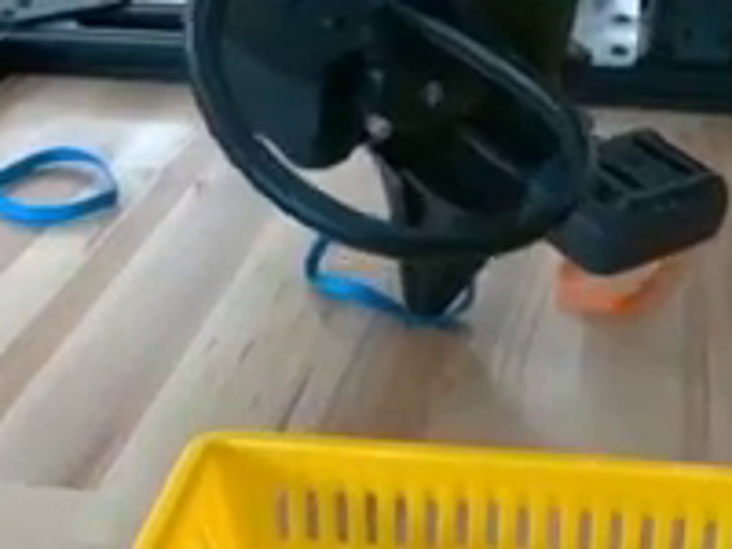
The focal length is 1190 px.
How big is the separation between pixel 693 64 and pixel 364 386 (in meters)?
0.296

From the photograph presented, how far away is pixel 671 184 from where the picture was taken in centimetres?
32.1

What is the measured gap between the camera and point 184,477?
0.261 metres

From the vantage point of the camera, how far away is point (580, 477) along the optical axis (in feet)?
0.836

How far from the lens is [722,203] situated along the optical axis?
13.02 inches

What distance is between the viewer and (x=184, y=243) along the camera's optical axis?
0.491 metres

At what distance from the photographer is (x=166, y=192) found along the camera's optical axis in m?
0.535

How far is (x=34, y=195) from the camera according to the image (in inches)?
21.07

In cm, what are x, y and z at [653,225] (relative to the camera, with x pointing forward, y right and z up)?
(31.7, 7.8, 1.3)

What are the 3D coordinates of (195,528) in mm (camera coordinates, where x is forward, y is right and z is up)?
(260, -37, -56)

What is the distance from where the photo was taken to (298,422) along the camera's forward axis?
0.378 meters

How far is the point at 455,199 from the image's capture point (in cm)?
34.6

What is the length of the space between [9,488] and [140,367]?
6.9cm

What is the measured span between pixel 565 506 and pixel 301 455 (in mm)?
60

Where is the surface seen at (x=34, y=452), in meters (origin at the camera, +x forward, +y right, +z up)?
(0.370, -0.100, -0.055)
